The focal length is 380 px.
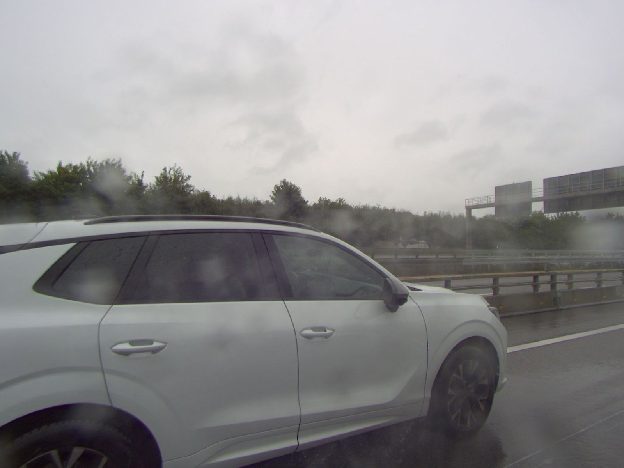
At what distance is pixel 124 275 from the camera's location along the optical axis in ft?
6.64

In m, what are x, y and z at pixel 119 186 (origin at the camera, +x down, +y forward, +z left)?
(-4.19, 34.17, 17.51)

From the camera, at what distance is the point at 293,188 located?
44842mm

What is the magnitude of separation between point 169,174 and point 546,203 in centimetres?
4478

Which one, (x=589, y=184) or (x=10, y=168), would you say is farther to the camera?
(x=589, y=184)

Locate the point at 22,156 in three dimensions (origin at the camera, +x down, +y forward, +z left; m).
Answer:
(-6.10, 30.40, 23.75)

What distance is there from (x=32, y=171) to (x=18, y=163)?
1.54 metres

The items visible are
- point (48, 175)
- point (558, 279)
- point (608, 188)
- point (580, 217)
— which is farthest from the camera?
point (580, 217)

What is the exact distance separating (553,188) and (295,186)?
104 feet

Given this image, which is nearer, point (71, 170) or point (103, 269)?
point (103, 269)

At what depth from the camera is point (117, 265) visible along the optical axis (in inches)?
74.2

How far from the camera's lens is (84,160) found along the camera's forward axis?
33327mm

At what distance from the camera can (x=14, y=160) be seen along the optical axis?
3069cm

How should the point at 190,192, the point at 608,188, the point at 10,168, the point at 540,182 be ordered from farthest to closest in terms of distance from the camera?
1. the point at 540,182
2. the point at 608,188
3. the point at 190,192
4. the point at 10,168

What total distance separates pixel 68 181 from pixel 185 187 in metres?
10.3

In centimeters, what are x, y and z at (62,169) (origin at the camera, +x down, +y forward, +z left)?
(-530, 3206, 2148)

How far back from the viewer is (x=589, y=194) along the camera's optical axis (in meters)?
45.3

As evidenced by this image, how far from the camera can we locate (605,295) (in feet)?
35.0

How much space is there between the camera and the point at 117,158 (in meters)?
33.3

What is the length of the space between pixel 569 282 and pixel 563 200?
44.9 meters

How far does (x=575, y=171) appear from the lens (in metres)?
46.7

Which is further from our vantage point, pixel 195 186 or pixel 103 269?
pixel 195 186

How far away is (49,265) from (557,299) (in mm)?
10610
